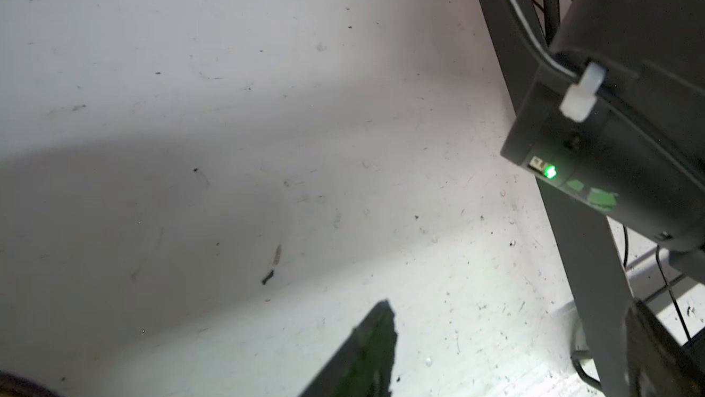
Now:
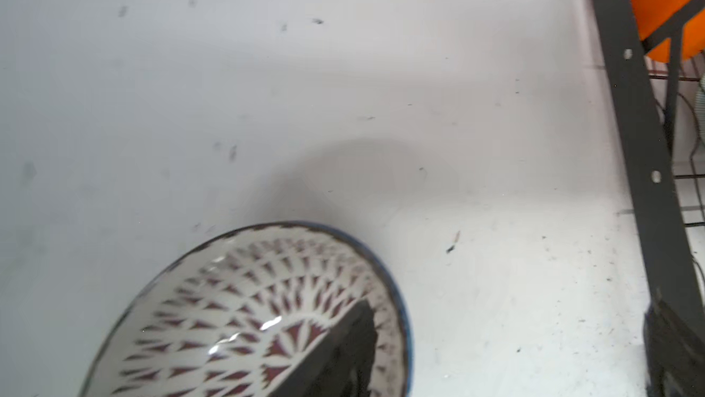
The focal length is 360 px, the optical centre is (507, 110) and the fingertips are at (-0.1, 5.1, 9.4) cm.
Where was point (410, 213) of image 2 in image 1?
[184, 243]
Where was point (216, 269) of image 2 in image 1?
out of view
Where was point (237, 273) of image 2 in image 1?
out of view
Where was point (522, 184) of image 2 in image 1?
[375, 153]
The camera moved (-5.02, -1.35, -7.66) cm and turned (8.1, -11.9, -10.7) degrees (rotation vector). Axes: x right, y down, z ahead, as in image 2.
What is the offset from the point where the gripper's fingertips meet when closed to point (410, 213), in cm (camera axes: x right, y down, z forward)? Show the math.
Match in image 1: (184, 243)
Lens distortion: small
Corrected for the turn = (184, 243) rotated by (-8.1, 11.9, 10.7) degrees = (268, 228)
Parallax in x = 268 - 410 = -142 px
Pixels from centre = 268 - 507 = -239 px
Depth = (focal length * move right - pixels from centre * move ahead) / parallax = (360 * (-5.02) - (-239) * (-7.66)) / (-142) = (-1807.2 - 1830.74) / (-142) = -3637.94 / (-142) = 25.6 cm
Right of the camera ~ -6.9 cm
Down from the camera ~ 6.9 cm
From the fingertips = (right, down, depth) - fingertips = (-6.9, 6.9, 25.6) - (-0.1, 5.1, 9.4) = (-6.8, 1.8, 16.2) cm
Would the fingertips close on that exact spot? no
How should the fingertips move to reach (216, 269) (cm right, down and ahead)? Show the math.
Match in image 1: out of view, so can't triangulate
Depth ~ 15.7 cm
Right of the camera ~ -12.8 cm
Down from the camera ~ 6.5 cm
From the fingertips = (right, down, depth) - fingertips = (-12.8, 6.5, 15.7) - (-0.1, 5.1, 9.4) = (-12.7, 1.4, 6.3) cm
Would the fingertips close on that exact spot? no
